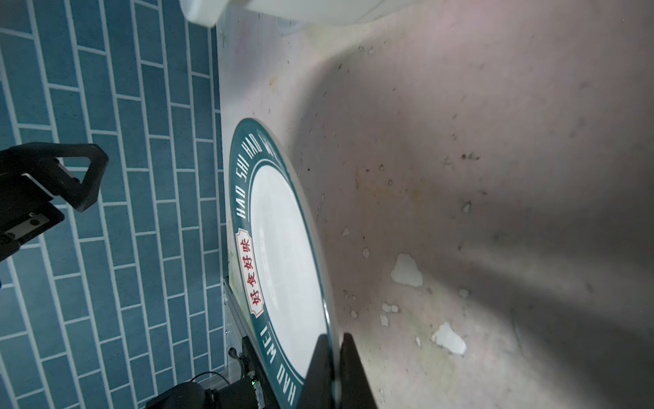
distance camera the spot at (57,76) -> approx. 37.8 cm
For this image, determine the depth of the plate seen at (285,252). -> approx. 15.4 cm
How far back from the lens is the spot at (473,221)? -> approx. 9.8 cm
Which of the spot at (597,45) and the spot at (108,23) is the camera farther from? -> the spot at (108,23)
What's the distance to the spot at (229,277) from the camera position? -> approx. 55.0 cm
